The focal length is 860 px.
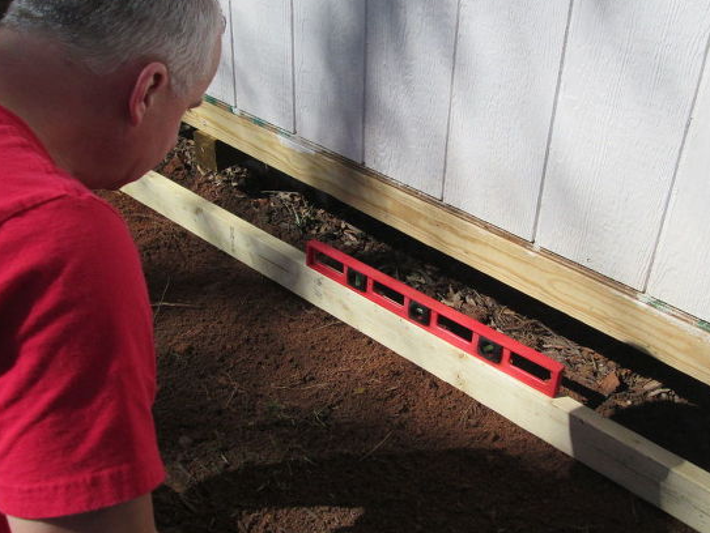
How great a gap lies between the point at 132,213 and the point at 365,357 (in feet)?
4.77

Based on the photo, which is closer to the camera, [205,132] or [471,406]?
[471,406]

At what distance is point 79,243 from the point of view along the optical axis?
0.95 m

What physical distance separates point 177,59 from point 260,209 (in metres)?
2.80

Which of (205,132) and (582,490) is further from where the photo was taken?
(205,132)

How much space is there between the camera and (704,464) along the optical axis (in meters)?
2.64

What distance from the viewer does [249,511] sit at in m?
2.45

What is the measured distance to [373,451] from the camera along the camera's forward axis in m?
2.65

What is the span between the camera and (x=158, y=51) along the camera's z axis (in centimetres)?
118

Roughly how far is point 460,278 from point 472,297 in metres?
0.14

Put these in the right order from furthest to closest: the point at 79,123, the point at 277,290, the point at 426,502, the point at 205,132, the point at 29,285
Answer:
the point at 205,132, the point at 277,290, the point at 426,502, the point at 79,123, the point at 29,285

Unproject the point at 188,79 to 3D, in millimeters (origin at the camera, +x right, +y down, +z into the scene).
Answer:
(-240, -272, 1254)

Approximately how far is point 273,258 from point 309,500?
113 centimetres

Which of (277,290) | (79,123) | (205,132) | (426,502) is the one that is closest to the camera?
(79,123)

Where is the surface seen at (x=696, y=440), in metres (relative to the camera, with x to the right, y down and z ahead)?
(1.08, 0.55, 2.73)

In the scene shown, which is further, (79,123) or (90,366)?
(79,123)

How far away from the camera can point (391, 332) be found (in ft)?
9.90

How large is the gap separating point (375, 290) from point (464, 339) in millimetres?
449

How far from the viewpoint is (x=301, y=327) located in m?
3.19

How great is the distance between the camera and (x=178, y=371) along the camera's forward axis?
2.97 metres

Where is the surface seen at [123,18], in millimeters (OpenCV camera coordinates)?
(-305, -327, 1143)

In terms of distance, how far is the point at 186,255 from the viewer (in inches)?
142

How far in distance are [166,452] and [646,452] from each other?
1414 mm
